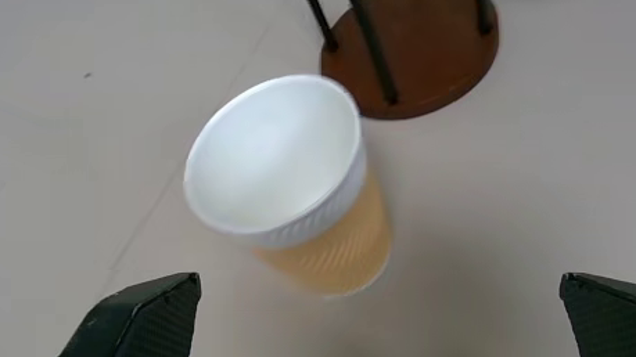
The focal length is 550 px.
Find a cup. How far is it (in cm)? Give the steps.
Pixel: (280, 177)
Opposite edges: (252, 88), (311, 290)
Apparent size = √((311 - 252)² + (290 - 88)²) = 210 px
Physical size ≈ 9.2 cm
Distance from the camera = focal length · physical size / apparent size = 550 · 9.2 / 210 = 24.1 cm
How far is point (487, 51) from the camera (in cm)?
29.8
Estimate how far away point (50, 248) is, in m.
0.360
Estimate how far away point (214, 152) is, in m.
0.232
